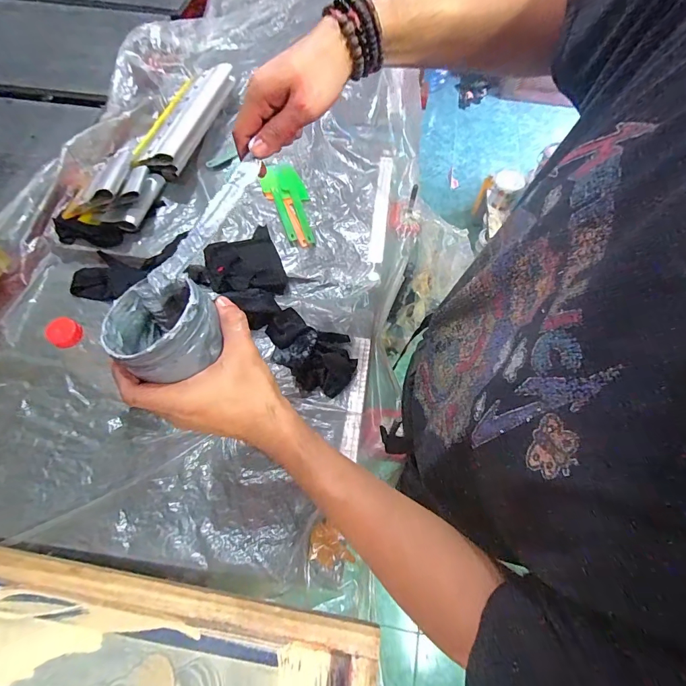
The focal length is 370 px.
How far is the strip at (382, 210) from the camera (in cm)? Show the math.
Edges: (388, 157), (374, 264)
Real size ≈ 24.1 cm
Size in pixels = √((388 - 374)² + (264 - 157)²) = 108 px
Distance = focal length · real size / size in pixels = 370 · 24.1 / 108 = 82.6 cm
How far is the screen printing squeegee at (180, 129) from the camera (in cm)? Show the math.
Edges: (231, 64), (152, 171)
Real size ≈ 32.1 cm
Size in pixels = √((231 - 152)² + (171 - 64)²) = 133 px
Distance = focal length · real size / size in pixels = 370 · 32.1 / 133 = 89.3 cm
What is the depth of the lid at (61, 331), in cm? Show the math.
Edges: (44, 332), (83, 333)
Real size ≈ 4.4 cm
Size in pixels = √((83 - 44)² + (333 - 332)²) = 39 px
Distance = focal length · real size / size in pixels = 370 · 4.4 / 39 = 41.7 cm
